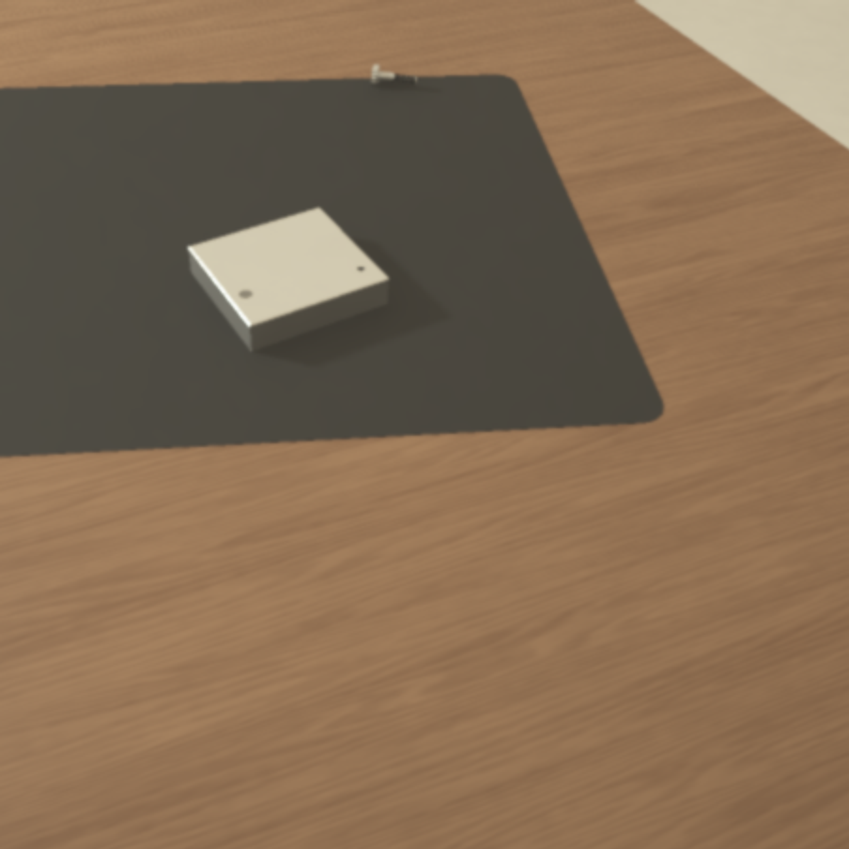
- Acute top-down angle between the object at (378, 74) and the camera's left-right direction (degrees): 9
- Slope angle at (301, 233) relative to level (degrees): 0
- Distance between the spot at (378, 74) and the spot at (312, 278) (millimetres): 270
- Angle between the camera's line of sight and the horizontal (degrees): 45
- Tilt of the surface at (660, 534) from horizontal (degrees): 0
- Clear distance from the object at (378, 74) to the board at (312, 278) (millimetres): 194
